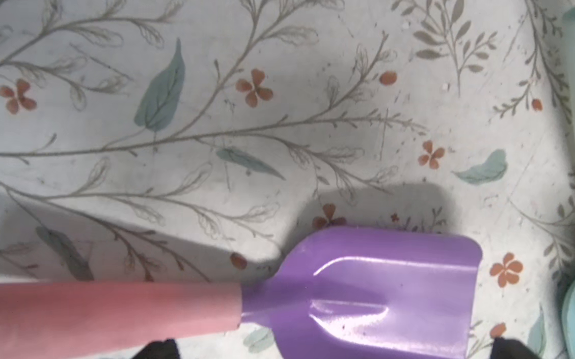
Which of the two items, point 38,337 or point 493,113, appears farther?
point 493,113

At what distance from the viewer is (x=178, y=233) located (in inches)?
5.83

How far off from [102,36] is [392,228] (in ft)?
0.46

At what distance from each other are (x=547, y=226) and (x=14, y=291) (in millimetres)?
221

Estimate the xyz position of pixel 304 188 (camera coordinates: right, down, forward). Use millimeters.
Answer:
(8, 4, 148)

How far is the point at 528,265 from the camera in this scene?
159 millimetres

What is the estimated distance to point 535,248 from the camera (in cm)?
15.8

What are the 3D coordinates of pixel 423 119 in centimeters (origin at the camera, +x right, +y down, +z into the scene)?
(6.2, -2.5, 14.7)

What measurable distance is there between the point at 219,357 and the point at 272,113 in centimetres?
10.1

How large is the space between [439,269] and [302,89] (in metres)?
0.09

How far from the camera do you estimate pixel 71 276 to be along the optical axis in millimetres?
149

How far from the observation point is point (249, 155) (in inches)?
5.73

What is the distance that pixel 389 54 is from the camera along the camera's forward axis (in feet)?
0.47

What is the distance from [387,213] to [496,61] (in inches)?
3.27

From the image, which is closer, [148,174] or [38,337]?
[38,337]

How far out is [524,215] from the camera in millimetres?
155

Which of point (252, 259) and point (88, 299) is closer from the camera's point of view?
point (88, 299)

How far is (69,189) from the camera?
144mm

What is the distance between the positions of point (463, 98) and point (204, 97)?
113mm

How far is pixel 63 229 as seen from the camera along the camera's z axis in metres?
0.15

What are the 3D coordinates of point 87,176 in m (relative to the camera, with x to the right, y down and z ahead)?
(-0.077, -0.002, 0.144)
